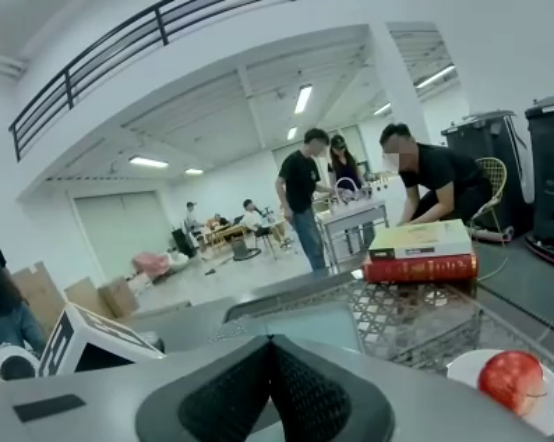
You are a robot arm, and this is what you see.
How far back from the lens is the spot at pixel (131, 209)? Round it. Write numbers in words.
Four hundred eighty-two centimetres.

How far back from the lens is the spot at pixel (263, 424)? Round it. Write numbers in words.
Twenty-three centimetres.

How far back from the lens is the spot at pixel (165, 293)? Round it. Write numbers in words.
Three hundred seventy-seven centimetres.

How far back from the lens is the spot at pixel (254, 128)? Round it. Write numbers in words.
Four hundred seventy-nine centimetres.

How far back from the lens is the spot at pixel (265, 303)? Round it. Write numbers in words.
Sixty centimetres.

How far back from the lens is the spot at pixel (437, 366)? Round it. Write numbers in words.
Twenty-four centimetres.

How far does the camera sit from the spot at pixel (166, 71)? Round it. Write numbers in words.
One hundred seventy-six centimetres.

